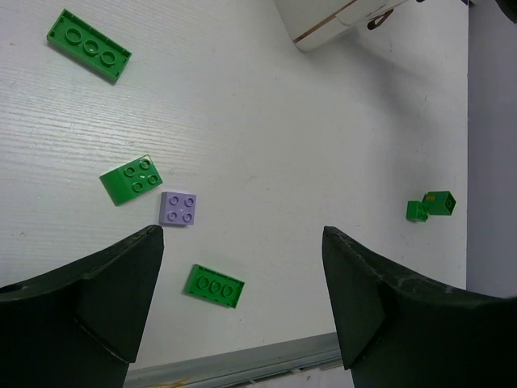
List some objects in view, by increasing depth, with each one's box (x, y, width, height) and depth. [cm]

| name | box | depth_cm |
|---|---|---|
| green toy brick | [47, 10, 85, 72] | 28.4 |
| green toy brick | [100, 155, 62, 50] | 29.6 |
| purple toy brick | [159, 192, 37, 34] | 31.9 |
| green toy brick | [185, 264, 60, 44] | 34.5 |
| green toy brick | [406, 200, 22, 22] | 54.6 |
| green toy brick | [422, 191, 34, 25] | 55.3 |

